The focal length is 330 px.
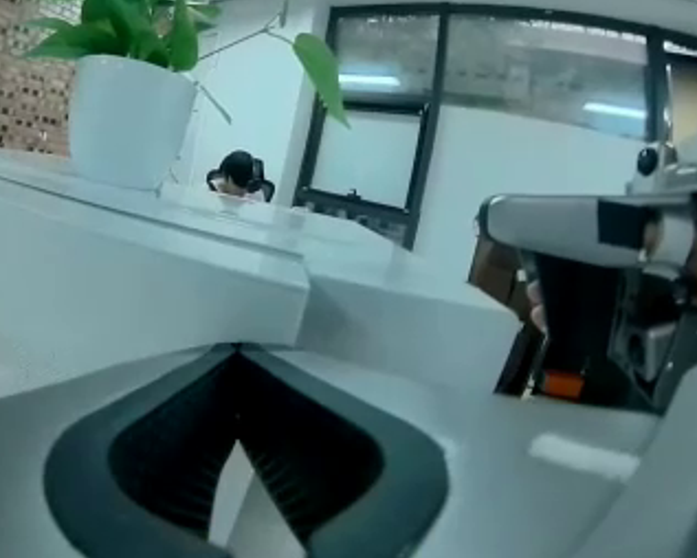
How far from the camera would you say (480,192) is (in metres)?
2.404

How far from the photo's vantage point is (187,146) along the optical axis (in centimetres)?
259.6

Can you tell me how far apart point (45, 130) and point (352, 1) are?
2.734m

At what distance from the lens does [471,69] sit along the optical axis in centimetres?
222.6

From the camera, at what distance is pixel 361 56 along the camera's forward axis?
7.834 ft

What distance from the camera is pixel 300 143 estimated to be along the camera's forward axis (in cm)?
251.7

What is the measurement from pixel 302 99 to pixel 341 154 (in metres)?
0.555

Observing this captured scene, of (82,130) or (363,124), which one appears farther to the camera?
(363,124)

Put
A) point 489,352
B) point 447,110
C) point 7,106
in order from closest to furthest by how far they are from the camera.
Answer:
point 489,352 → point 7,106 → point 447,110

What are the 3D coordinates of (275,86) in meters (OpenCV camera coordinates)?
(-0.519, -1.525, 2.309)

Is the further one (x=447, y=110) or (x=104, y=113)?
(x=447, y=110)

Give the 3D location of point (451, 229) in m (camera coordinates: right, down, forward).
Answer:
(0.763, -0.339, 2.498)

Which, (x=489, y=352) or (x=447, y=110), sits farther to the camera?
(x=447, y=110)

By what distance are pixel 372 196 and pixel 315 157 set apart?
23.27 inches

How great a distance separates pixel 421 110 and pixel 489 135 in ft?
1.733

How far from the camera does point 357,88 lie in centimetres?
245.6

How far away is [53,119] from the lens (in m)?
1.561

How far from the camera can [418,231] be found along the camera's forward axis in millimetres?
2559

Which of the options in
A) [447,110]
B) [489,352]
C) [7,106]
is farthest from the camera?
[447,110]

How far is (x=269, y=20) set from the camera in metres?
2.211

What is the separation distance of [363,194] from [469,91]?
3.707 feet

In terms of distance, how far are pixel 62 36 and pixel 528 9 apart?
306.7 cm

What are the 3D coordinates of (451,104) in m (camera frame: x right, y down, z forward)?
(0.838, -1.249, 2.321)
